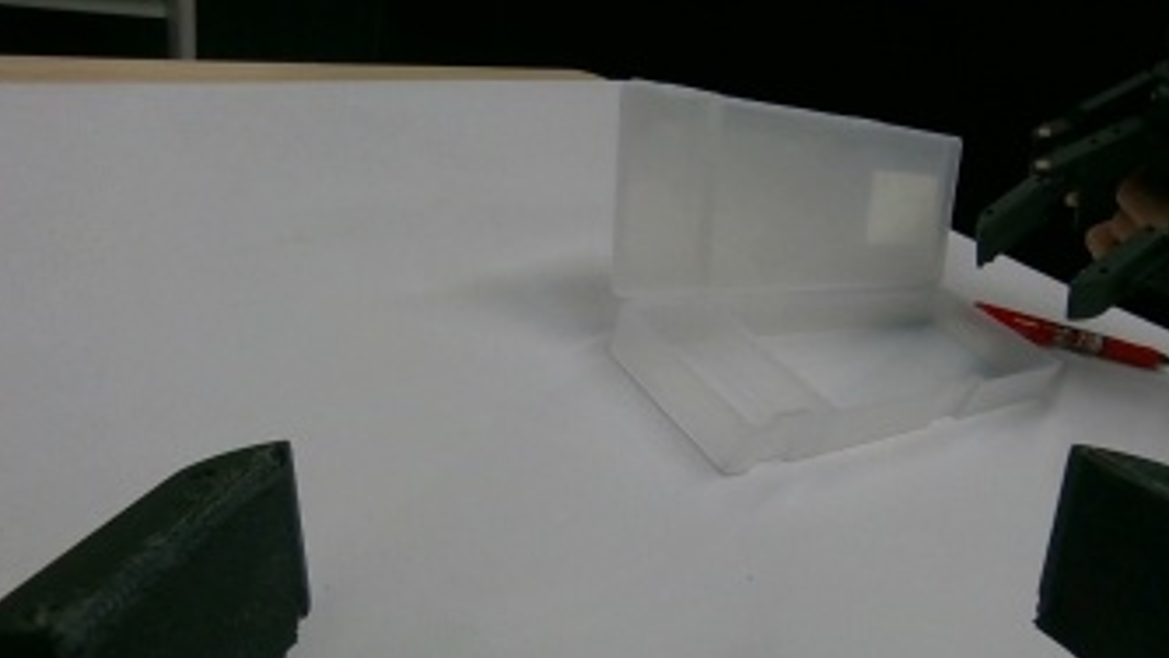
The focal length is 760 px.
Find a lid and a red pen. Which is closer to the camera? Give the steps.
Lid: at (778, 197), depth ≈ 31.5 cm
Red pen: at (1142, 355), depth ≈ 43.6 cm
Comparison: 31.5 < 43.6
Answer: lid
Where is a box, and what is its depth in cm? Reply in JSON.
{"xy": [799, 341], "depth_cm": 33.6}
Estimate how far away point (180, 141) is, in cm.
35.5
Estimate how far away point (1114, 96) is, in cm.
33.8
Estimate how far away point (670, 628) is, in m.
0.184
